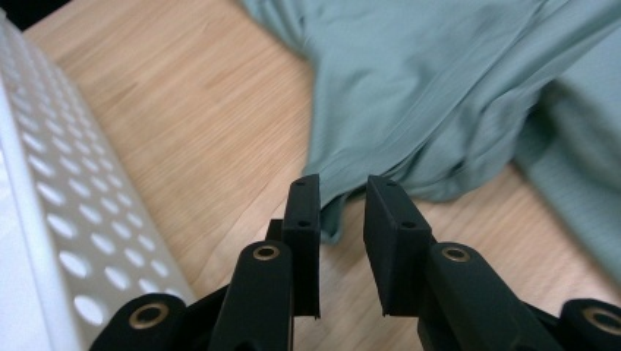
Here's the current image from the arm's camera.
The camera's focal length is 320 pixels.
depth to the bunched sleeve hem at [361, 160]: 0.139 meters
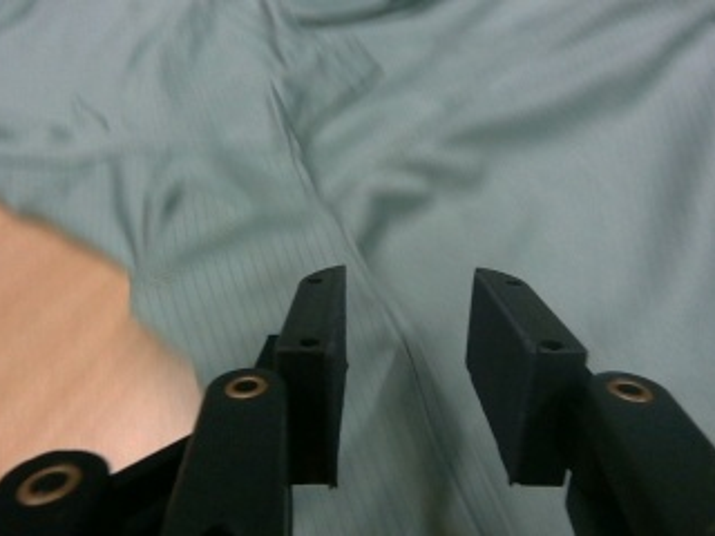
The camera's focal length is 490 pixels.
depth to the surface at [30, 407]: 0.135 meters
